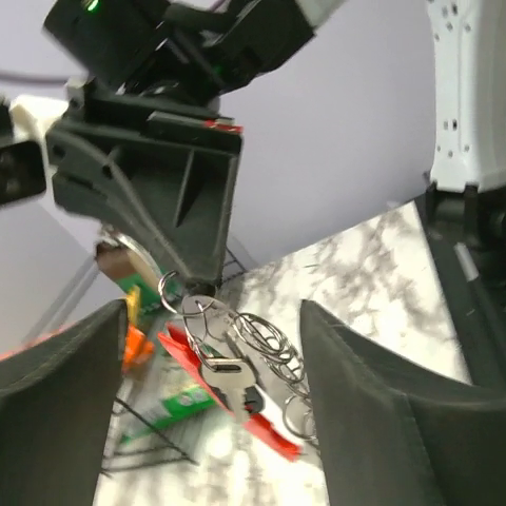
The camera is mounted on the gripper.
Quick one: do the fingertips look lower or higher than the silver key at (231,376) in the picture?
higher
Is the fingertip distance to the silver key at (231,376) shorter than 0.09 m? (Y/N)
Y
